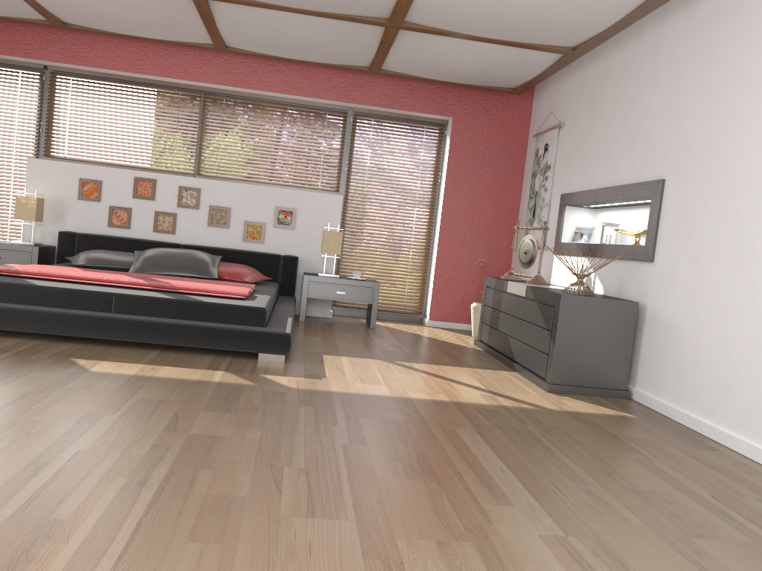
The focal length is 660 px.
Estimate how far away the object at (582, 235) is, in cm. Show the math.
Edges: (570, 242), (593, 227)
Real size ≈ 22.3 cm
Size in pixels = sqrt((593 - 570)^2 + (242 - 227)^2) = 27 px
Depth = focal length * real size / size in pixels = 660 * 22.3 / 27 = 545.1 cm
